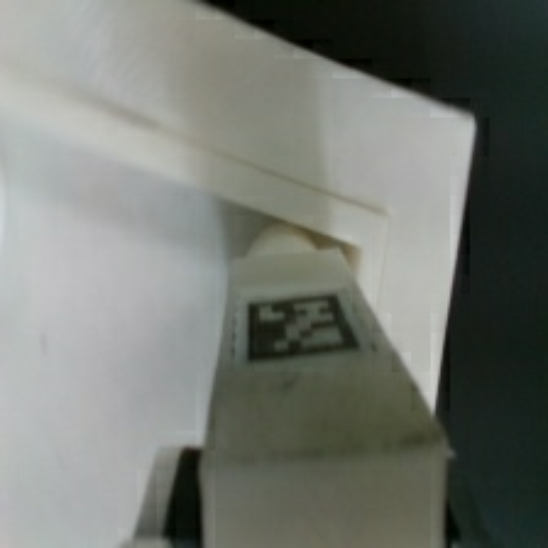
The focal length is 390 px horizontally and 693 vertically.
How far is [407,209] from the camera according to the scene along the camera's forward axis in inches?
4.40

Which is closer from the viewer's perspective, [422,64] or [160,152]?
[160,152]

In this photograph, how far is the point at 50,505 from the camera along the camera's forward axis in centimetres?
14.7

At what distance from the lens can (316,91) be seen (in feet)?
0.356

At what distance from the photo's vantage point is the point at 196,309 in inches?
5.52

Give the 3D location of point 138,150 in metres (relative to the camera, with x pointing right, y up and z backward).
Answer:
(-0.040, 0.019, -0.110)

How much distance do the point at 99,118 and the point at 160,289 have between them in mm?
42

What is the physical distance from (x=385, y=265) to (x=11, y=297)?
0.129 meters

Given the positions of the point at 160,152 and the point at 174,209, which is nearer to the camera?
the point at 160,152

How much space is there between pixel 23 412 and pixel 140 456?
4.4cm

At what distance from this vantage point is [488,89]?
135mm

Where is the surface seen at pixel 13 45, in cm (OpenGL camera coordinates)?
(-7.4, 3.5, -10.7)

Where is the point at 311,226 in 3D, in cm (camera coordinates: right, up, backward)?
(1.0, 0.7, -11.1)

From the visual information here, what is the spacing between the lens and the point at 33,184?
134mm

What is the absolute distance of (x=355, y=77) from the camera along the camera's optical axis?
4.27 inches

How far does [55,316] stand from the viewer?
139mm

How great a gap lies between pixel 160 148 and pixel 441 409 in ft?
0.366

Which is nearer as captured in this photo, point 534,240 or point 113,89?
point 113,89

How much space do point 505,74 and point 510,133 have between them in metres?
0.012

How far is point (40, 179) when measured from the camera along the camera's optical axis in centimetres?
13.4

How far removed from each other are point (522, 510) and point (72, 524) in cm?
17.2
